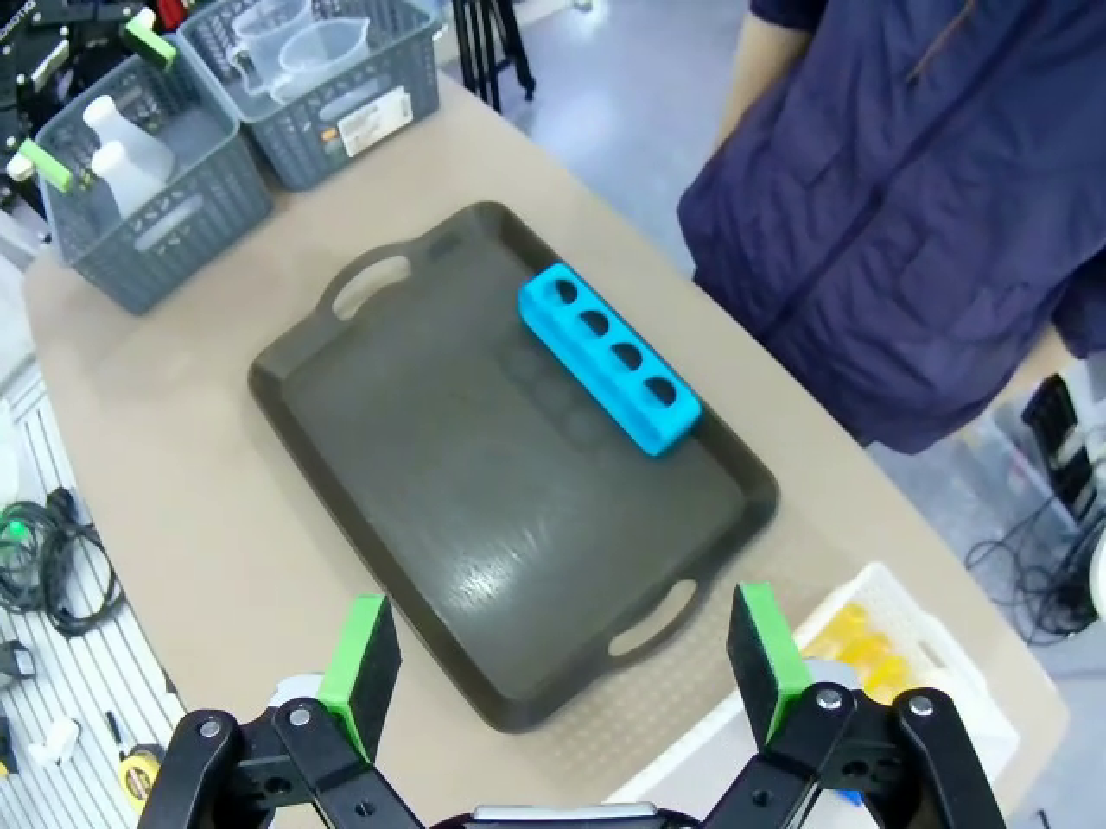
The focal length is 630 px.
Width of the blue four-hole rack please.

About 6.2 cm

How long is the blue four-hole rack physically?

About 17.3 cm

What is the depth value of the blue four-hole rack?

About 48.2 cm

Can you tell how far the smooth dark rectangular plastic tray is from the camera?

About 49.0 cm

